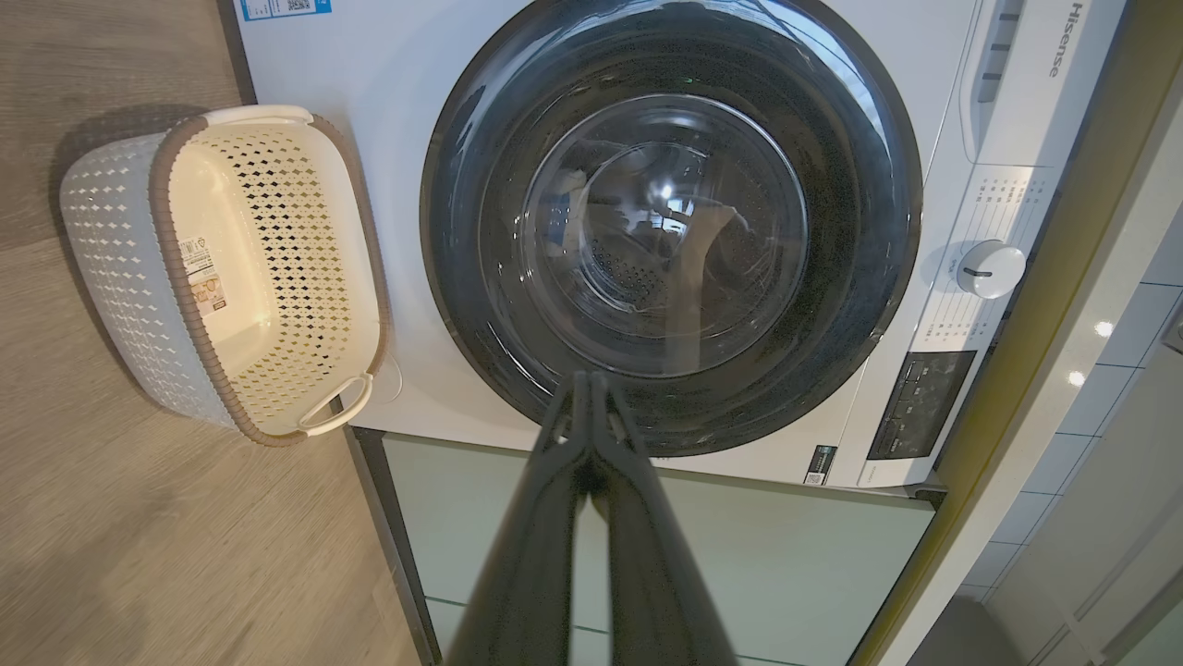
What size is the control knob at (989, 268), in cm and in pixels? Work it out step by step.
Real size: about 5.6 cm
Edge pixels: (962, 257), (1018, 281)
Size in pixels = sqrt((1018 - 962)^2 + (281 - 257)^2) = 61 px
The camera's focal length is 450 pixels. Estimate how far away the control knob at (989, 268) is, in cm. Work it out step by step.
Distance from the camera = focal length * real size / size in pixels = 450 * 5.6 / 61 = 41.3 cm
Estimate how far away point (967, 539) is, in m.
0.508
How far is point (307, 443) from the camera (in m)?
0.624
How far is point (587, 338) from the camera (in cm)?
51.6
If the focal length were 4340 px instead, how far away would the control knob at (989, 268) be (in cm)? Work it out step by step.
Distance from the camera = focal length * real size / size in pixels = 4340 * 5.6 / 61 = 398.4 cm
